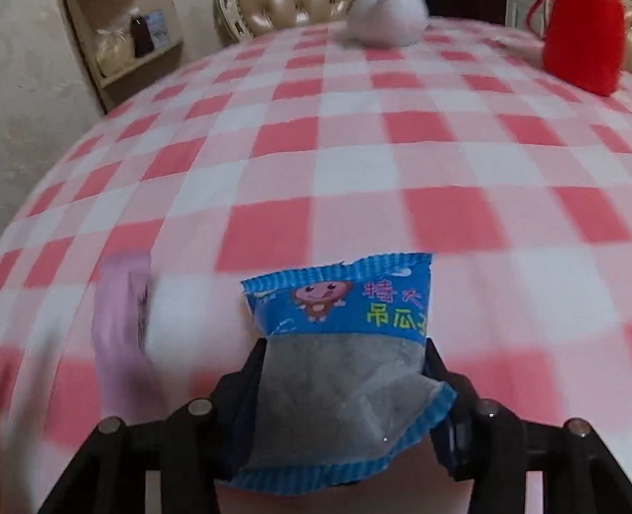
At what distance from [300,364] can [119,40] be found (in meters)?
0.916

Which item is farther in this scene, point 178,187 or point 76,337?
point 178,187

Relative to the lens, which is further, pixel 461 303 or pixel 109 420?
pixel 461 303

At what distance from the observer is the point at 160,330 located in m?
0.147

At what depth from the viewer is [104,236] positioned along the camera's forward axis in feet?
0.678

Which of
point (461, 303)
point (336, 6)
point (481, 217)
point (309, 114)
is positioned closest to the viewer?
point (461, 303)

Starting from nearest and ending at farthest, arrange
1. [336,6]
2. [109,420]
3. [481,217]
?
1. [109,420]
2. [481,217]
3. [336,6]

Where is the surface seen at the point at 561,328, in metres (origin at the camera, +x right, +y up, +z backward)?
(0.115, -0.033, -0.118)

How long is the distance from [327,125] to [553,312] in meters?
0.222

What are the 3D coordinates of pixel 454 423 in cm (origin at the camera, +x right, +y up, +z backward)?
(3.5, -4.3, -6.9)

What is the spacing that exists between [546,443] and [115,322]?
0.557 ft

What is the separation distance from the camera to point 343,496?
95mm

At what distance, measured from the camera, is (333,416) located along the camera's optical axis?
0.261ft

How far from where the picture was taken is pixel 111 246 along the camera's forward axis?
0.197 meters

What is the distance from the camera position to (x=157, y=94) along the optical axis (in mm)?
426

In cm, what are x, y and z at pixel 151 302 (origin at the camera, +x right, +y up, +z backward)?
(-8.9, -2.4, -15.9)

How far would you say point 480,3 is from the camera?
1293 millimetres

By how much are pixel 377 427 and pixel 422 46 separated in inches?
20.36

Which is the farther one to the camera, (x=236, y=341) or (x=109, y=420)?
(x=236, y=341)

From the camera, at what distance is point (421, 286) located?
0.110 meters

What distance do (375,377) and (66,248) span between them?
10.26 inches

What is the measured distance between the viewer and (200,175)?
9.09 inches

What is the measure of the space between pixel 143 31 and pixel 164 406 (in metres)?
0.924
